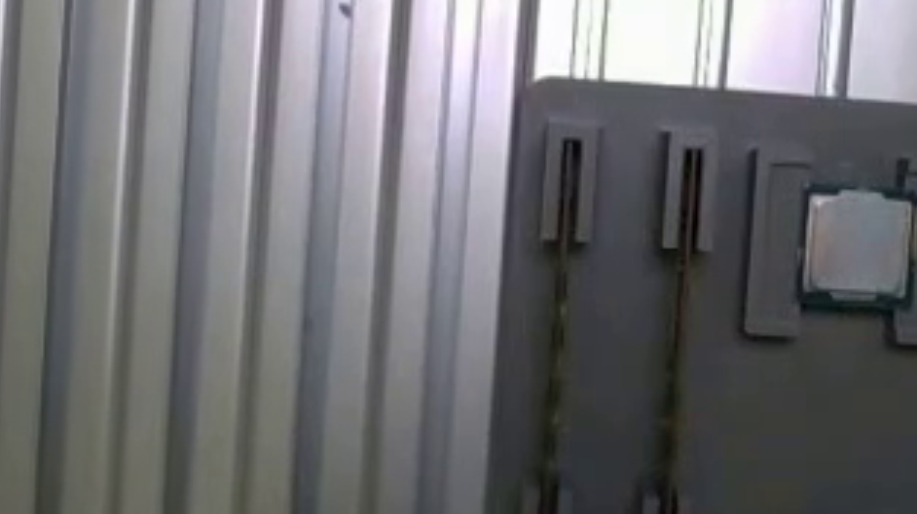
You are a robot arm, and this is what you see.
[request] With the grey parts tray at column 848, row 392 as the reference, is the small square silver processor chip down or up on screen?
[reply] up
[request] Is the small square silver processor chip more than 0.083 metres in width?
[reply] no
